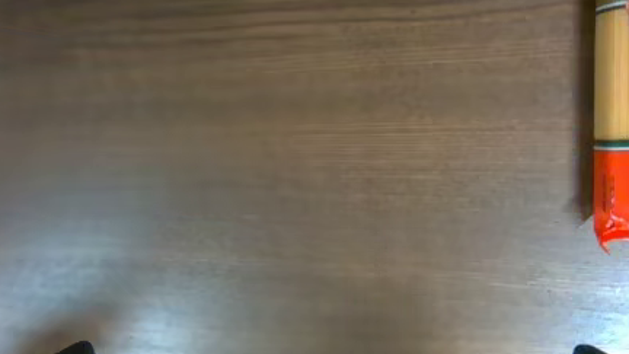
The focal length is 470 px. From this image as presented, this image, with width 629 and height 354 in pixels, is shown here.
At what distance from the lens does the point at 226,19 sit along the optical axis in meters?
0.352

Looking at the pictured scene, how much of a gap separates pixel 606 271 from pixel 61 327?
0.465 metres

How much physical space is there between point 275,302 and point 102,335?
0.597 ft

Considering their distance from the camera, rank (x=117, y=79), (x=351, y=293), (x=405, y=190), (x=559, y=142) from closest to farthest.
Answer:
(x=559, y=142), (x=405, y=190), (x=351, y=293), (x=117, y=79)

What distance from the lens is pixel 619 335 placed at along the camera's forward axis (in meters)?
0.303

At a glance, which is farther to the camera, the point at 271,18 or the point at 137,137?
the point at 137,137

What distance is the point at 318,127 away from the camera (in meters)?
0.344

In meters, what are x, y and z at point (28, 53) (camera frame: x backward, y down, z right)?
(-0.411, -0.104, -0.241)

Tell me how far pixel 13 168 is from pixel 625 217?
485mm

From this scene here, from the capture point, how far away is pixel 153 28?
1.219 ft

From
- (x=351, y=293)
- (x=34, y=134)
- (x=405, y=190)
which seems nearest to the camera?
(x=405, y=190)

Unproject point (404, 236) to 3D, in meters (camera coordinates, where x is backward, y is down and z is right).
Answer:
(-0.338, 0.043, 0.065)

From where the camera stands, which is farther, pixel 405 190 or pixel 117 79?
pixel 117 79

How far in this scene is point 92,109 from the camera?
401 millimetres

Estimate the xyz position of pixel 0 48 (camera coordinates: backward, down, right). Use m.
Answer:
(-0.419, -0.110, -0.269)

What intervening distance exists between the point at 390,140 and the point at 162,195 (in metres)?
0.194

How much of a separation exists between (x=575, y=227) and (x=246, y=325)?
26.0 centimetres

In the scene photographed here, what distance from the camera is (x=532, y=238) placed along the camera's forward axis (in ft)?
1.020

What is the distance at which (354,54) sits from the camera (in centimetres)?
32.8

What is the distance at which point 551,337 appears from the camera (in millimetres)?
317

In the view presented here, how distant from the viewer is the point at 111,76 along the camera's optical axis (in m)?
0.390

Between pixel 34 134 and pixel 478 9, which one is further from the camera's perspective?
pixel 34 134

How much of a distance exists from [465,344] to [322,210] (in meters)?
0.144
